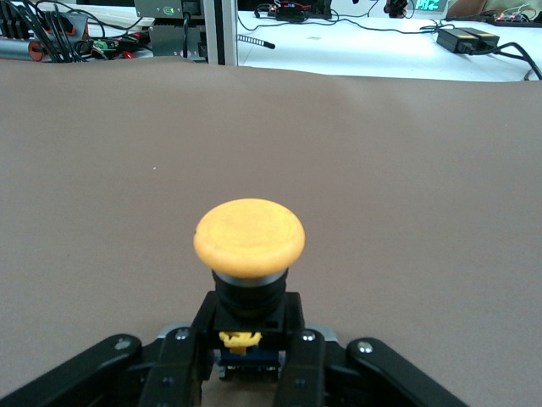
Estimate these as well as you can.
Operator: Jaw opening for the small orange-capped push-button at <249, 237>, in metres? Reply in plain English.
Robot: In reality, the small orange-capped push-button at <249, 237> is 0.036 metres wide.
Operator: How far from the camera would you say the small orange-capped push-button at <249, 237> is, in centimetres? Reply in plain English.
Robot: The small orange-capped push-button at <249, 237> appears at a camera distance of 10.4 centimetres.
